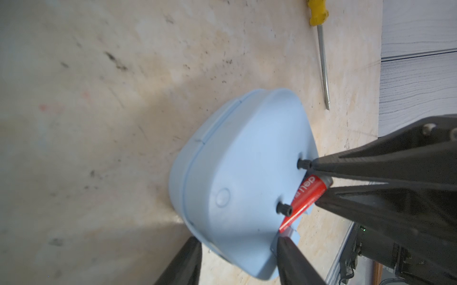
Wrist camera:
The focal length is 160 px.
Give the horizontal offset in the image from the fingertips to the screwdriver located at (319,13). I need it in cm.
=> right by 8.1 centimeters
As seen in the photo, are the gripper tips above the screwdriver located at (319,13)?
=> no
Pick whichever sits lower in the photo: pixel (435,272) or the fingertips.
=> pixel (435,272)
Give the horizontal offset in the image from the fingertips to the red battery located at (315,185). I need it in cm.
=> right by 5.0 centimeters
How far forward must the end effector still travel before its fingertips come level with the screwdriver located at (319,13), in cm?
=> about 12.8 centimeters
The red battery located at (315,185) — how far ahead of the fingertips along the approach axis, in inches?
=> about 0.7 inches
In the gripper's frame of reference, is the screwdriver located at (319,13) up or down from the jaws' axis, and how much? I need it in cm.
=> up by 12.9 centimeters
